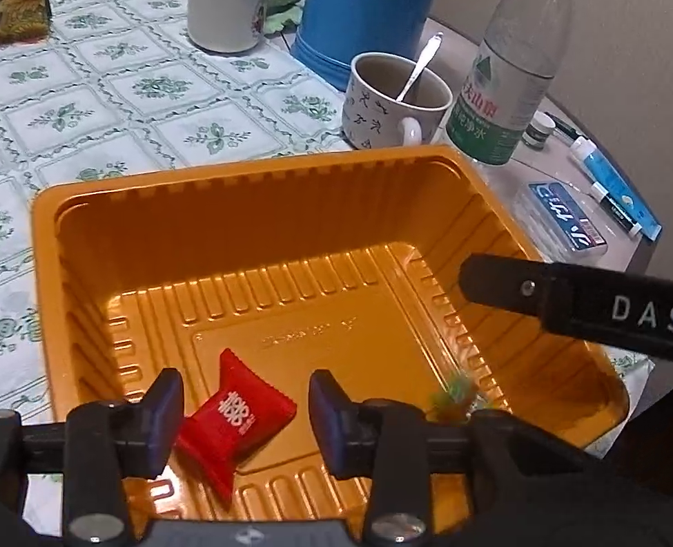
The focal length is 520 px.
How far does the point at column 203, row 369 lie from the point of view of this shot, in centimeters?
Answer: The point at column 203, row 369 sits about 26.5 cm away.
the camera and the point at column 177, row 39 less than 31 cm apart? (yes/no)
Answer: no
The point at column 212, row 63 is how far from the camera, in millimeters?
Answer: Approximately 464 mm.
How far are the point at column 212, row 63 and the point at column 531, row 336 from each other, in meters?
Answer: 0.378 m
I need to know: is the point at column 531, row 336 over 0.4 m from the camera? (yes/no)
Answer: no
